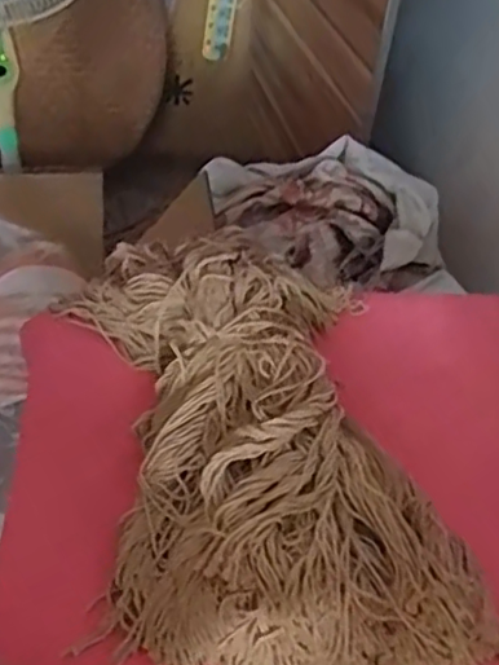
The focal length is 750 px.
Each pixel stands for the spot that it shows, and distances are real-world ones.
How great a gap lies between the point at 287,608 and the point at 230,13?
206.6 cm

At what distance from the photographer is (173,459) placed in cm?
43.1

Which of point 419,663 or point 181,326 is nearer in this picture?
point 419,663

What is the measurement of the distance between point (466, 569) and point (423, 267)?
2.446 feet

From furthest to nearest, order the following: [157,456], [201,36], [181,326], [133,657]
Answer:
[201,36], [181,326], [157,456], [133,657]

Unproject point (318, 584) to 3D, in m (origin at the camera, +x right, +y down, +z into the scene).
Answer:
(0.037, 0.132, 0.385)

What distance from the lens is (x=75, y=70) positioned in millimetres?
2292

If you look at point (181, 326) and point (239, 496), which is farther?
point (181, 326)

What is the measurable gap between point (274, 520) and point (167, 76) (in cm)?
203.6

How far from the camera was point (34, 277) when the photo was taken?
920 mm

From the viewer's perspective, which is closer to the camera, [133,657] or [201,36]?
[133,657]

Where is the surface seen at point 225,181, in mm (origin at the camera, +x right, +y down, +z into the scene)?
(-41, -246, 1268)

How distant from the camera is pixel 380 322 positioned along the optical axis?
610 mm

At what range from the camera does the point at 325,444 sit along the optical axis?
0.426m

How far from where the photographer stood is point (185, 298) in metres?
0.528

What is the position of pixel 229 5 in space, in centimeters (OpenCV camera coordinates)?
(-5.9, -89.1, 216.9)

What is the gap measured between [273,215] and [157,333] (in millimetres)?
675

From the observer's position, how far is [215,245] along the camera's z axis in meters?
0.572

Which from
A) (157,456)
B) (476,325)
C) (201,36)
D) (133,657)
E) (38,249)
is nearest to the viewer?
(133,657)

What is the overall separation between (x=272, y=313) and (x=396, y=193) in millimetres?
624

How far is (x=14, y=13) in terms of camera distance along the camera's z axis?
1.284m

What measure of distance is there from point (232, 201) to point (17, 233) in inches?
12.92

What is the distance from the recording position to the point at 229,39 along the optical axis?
2229 millimetres
